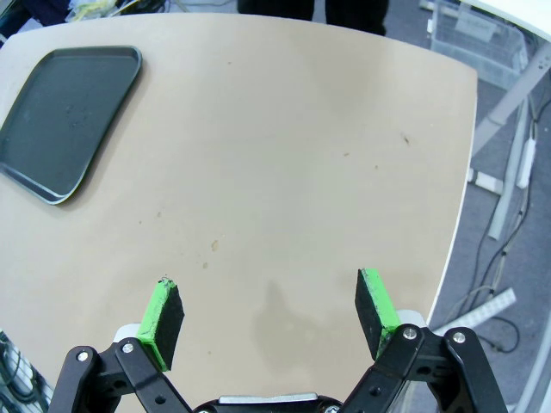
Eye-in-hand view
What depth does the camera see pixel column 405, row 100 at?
32.1 cm
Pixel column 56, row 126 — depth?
41.7 cm
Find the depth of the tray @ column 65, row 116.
41.7 cm
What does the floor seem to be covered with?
Grey carpet, it seems
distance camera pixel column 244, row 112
35.3 cm
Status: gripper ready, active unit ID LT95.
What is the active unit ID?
The active unit ID is LT95.
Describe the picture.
A two-fingered gripper with green-edged tips is open over a mostly bare beige table with a dark tray at its left side, and cables lie on the floor to the right.
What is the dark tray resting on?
The dark tray is resting on the beige table.
